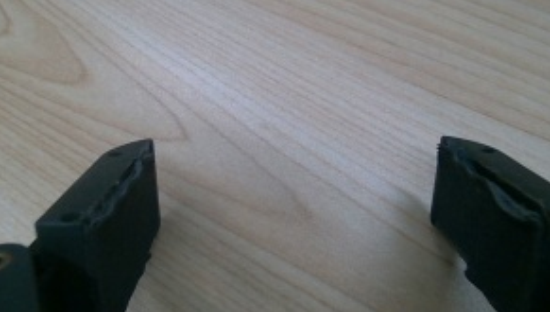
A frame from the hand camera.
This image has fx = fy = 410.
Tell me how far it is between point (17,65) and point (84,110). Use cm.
3.1cm
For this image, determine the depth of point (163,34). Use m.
0.136m
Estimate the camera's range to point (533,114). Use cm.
12.6cm
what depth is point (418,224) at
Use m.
0.110m
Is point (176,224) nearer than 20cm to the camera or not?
yes
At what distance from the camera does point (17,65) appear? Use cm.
12.8cm
